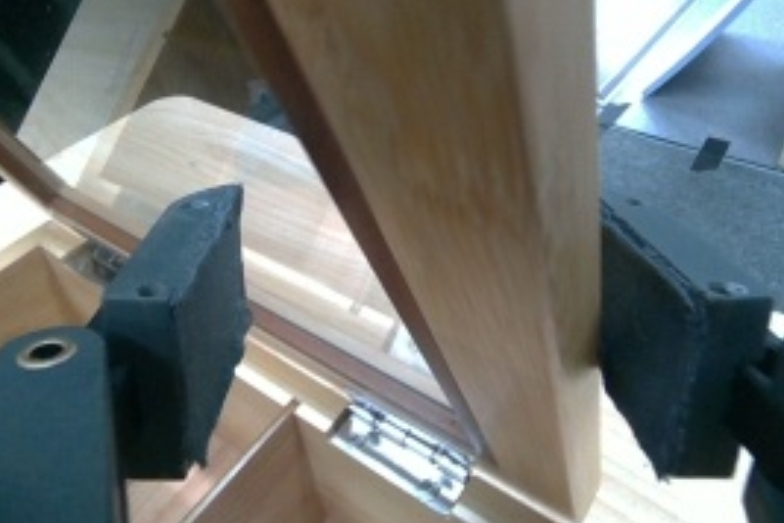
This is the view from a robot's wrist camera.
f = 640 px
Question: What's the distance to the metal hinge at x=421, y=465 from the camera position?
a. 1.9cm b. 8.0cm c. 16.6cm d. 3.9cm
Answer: c. 16.6cm

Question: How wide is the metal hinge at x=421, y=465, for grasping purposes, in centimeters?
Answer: 1.4cm

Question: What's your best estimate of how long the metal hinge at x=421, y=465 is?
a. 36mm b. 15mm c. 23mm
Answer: a. 36mm

